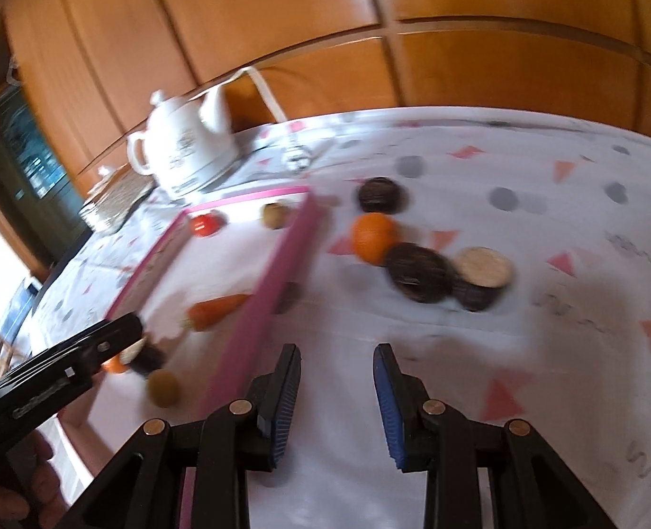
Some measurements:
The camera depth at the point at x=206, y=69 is 43.8cm.
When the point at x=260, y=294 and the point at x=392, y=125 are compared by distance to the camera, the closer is the point at x=260, y=294.
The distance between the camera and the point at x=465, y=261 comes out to 16.8cm.
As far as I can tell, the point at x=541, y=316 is 14.9cm from the camera.
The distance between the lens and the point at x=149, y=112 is 56.0cm.
